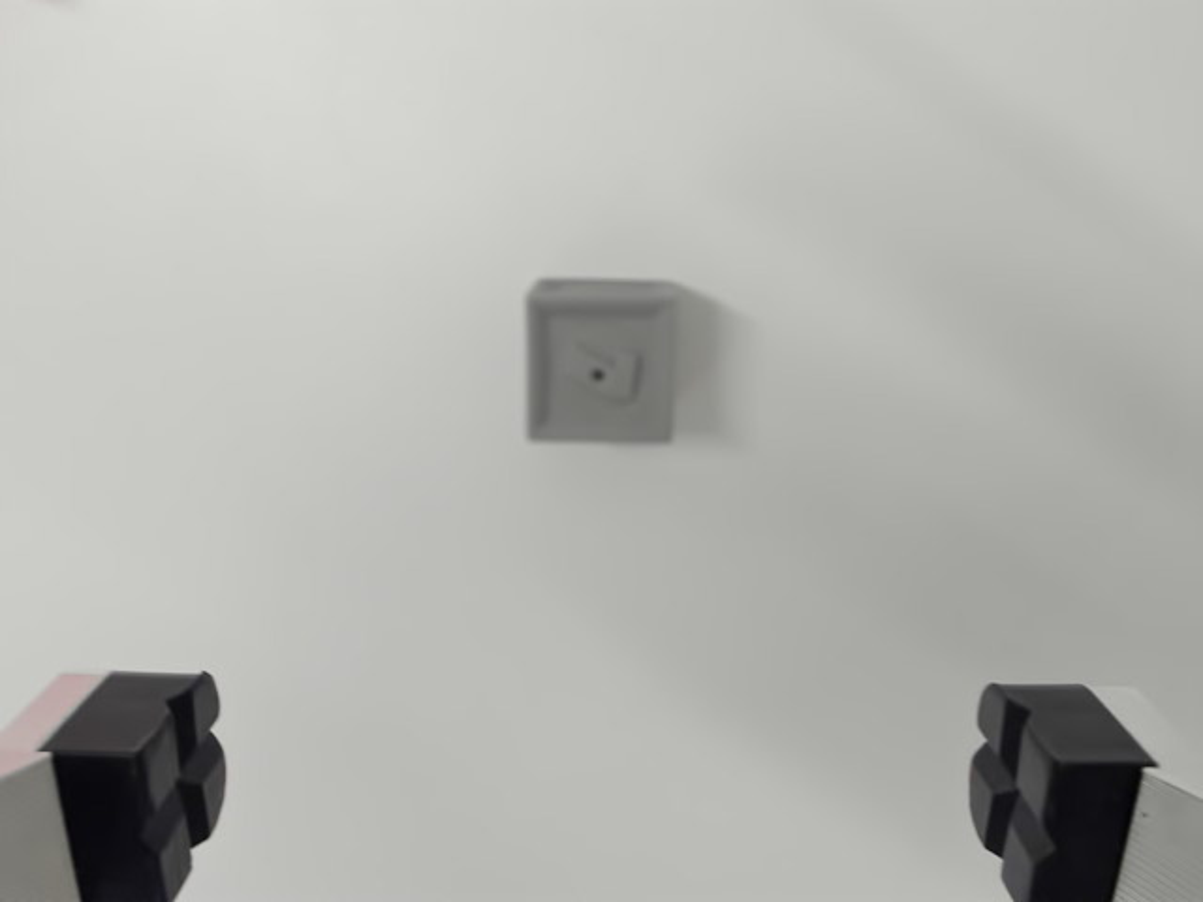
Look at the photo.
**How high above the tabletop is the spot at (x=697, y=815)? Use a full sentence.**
Measured up from the tabletop, the spot at (x=697, y=815) is at 0.0 inches.

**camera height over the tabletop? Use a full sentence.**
The lens's height over the tabletop is 15.3 inches.

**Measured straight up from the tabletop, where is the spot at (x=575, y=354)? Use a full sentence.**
The spot at (x=575, y=354) is 2.0 inches above the tabletop.

